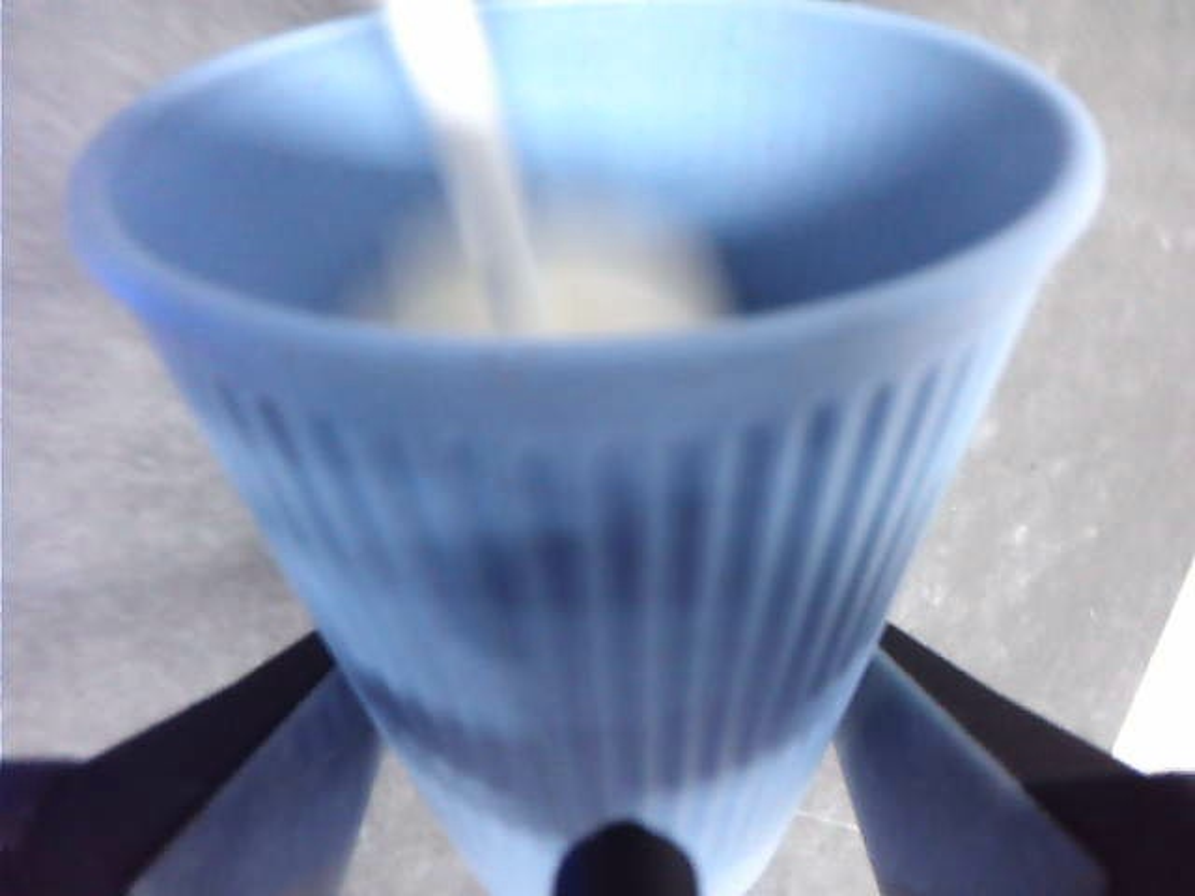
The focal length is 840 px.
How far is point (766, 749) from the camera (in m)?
0.09
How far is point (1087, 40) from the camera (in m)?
0.30
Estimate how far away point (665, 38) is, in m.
0.10
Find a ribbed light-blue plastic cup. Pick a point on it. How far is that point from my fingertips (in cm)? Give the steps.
Where the fingertips would meet: pixel (611, 607), depth ≈ 13.4 cm
Ribbed light-blue plastic cup: pixel (594, 568), depth ≈ 6.0 cm
Forward = object depth - fingertip depth = 6.0 - 13.4 = -7.4 cm
Right of the fingertips ≈ -0.1 cm
Down from the fingertips ≈ -1.7 cm
Straight-line distance = sqrt(forward^2 + right^2 + down^2) = sqrt((-7.4)^2 + (-0.1)^2 + (-1.7)^2) = 7.6 cm
